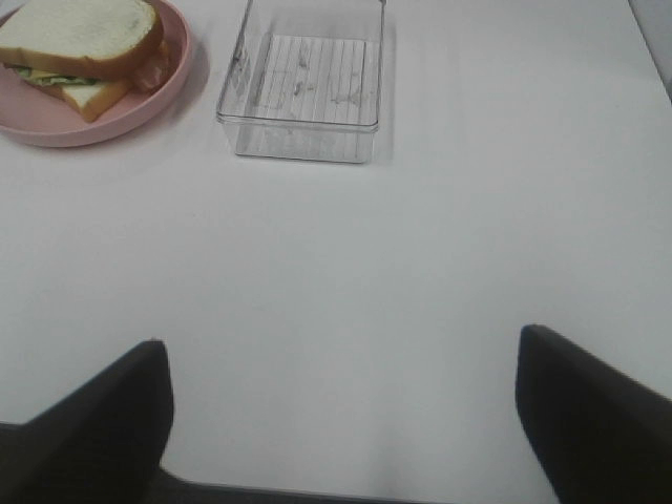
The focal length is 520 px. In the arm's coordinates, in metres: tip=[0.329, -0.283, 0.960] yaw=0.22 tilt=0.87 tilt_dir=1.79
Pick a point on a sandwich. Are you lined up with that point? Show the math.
Sandwich: at (85, 51)
Spot straight below the gripper: (326, 465)
Offset right in the picture ≈ -0.205 m
Offset up in the picture ≈ 0.322 m
Picture right, in the arm's axes = (cos(yaw), sin(yaw)) = (cos(0.22), sin(0.22)) = (0.976, 0.218)
Picture up, in the arm's axes = (-sin(yaw), cos(yaw)) = (-0.218, 0.976)
Move = offset right × picture right + offset up × picture up = -0.205 × (0.976, 0.218) + 0.322 × (-0.218, 0.976) = (-0.270, 0.270) m
Target = tip + move = (0.329, -0.283) + (-0.270, 0.270) = (0.059, -0.013) m
Length of the move = √((-0.270)² + 0.270²) = 0.382 m
Lined up (within 0.02 m)? 0.382 ≥ 0.02, so no
